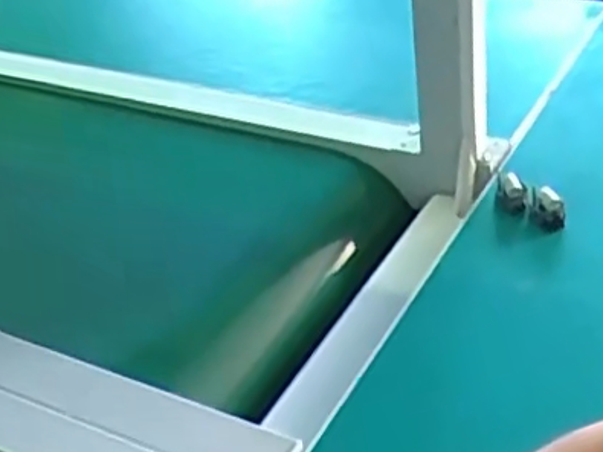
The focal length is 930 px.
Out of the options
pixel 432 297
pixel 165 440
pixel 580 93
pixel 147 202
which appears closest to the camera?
pixel 165 440

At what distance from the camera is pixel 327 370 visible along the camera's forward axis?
0.643 metres

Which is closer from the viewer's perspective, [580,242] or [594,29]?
[580,242]

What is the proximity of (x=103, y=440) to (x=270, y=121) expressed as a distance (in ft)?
1.177

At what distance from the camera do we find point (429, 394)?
612 millimetres

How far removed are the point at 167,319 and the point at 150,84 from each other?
234 millimetres

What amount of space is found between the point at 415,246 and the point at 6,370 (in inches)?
12.12

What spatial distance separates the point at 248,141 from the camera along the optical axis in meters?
0.844

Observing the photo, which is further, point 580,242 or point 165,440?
point 580,242

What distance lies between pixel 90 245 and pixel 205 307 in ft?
0.422

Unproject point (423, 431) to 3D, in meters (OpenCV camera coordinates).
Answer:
(0.080, 0.134, 0.601)

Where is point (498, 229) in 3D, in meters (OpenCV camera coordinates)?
(0.145, 0.003, 0.675)

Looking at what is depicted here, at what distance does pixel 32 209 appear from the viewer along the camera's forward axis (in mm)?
931

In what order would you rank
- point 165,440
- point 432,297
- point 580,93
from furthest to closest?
point 580,93, point 432,297, point 165,440

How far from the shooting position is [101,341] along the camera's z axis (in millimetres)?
977

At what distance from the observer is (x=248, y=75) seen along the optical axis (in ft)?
2.892

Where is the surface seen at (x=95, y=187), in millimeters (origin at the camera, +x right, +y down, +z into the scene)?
(-195, -37, 895)

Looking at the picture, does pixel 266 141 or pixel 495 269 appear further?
pixel 266 141

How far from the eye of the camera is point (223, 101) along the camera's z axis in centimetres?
86.5

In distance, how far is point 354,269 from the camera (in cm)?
83.9

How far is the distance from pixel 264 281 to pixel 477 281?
286 millimetres

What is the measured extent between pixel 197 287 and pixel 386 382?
33.5 cm

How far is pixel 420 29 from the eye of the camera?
0.710 meters
